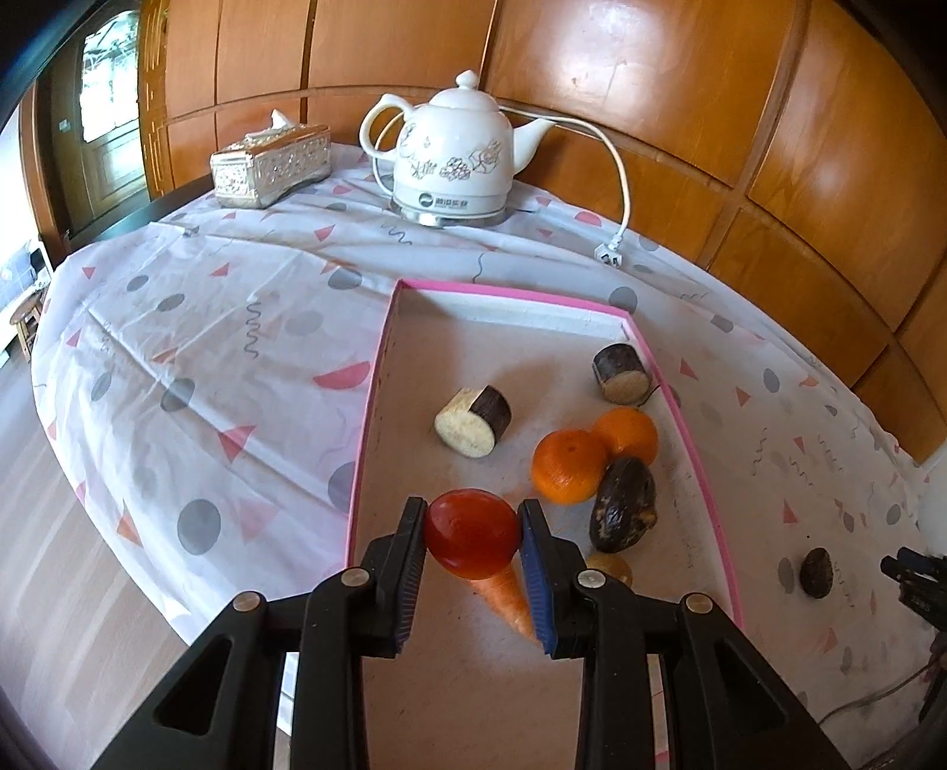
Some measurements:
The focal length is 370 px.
Prompt: Ignore everything else; how wide is the red fruit in cm? Round it. Number only.
Response: 3

Prompt: depth from camera for the pink-rimmed tray
[cm] Round it. Number only.
Response: 12

Prompt: The red fruit and the white electric kettle: which is further from the camera?
Response: white electric kettle

